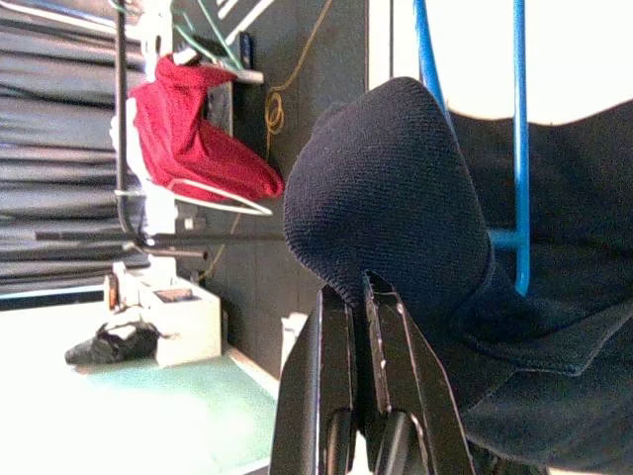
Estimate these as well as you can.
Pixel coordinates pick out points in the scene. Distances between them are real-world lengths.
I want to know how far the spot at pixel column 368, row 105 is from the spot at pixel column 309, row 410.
about 3.6 inches
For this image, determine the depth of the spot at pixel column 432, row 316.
about 4.5 inches
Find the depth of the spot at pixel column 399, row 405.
about 2.5 inches
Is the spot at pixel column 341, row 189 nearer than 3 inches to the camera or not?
no
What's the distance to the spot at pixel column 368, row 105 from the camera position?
about 4.8 inches
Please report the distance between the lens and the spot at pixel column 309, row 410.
about 2.5 inches
